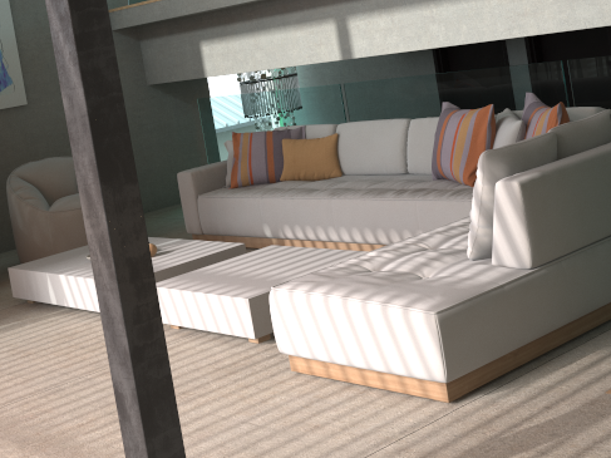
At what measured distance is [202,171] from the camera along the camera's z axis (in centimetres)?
834

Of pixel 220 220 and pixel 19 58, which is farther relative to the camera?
pixel 19 58

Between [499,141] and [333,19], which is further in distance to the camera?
[333,19]

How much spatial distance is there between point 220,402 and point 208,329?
39.2 inches

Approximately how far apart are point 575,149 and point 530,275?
74 cm

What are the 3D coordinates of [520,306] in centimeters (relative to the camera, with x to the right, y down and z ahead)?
(85, 30, 451)

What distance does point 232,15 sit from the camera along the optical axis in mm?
9366

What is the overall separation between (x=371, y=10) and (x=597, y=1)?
1932mm

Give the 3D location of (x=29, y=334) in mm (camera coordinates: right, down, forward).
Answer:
(-1610, 608, 6551)

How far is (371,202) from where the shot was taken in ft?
22.6

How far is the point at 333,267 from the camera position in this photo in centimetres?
507

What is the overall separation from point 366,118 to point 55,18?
20.8ft

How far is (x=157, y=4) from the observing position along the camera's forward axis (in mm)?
9649

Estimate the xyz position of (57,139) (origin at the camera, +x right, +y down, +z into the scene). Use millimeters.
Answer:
(-2255, -804, 9983)

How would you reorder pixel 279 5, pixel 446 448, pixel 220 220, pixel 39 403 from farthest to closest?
1. pixel 279 5
2. pixel 220 220
3. pixel 39 403
4. pixel 446 448

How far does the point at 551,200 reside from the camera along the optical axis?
465 cm

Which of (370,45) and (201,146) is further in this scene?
(201,146)

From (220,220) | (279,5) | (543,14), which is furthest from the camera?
(279,5)

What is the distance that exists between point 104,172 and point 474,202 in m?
2.16

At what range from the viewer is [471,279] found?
4.55 m

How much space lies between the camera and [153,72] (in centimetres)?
1046

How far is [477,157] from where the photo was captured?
262 inches

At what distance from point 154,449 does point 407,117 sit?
6.02 meters
